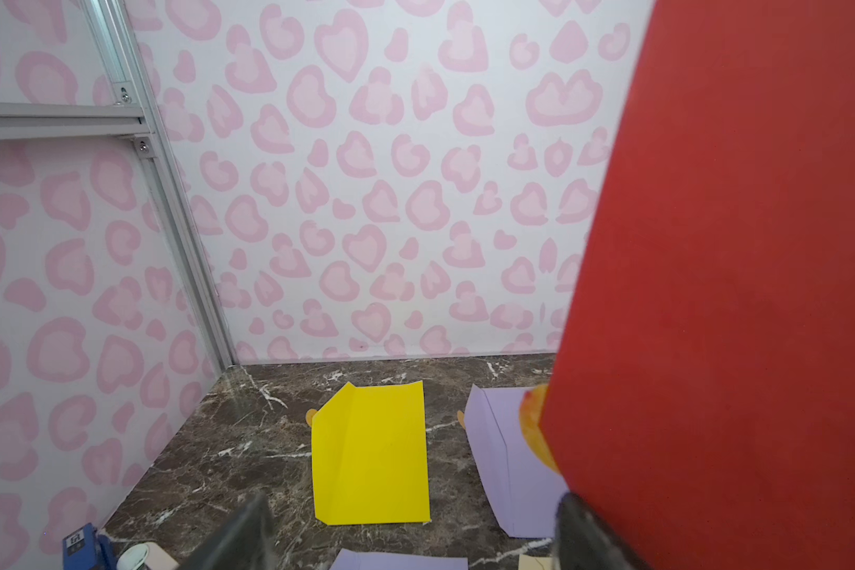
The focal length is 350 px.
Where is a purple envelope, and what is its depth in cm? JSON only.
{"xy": [523, 487], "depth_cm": 39.9}
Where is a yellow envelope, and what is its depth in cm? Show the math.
Position in the image: (369, 441)
Edges: (312, 455), (425, 450)
Span in pixels = sqrt((425 - 312)^2 + (455 - 450)^2) = 113 px
Actual span ≈ 14.1 cm
Distance from the camera = focal length * actual span / span in pixels = 350 * 14.1 / 113 = 43.7 cm
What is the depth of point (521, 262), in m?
0.579
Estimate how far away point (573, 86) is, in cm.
47.5
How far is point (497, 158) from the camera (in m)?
0.516
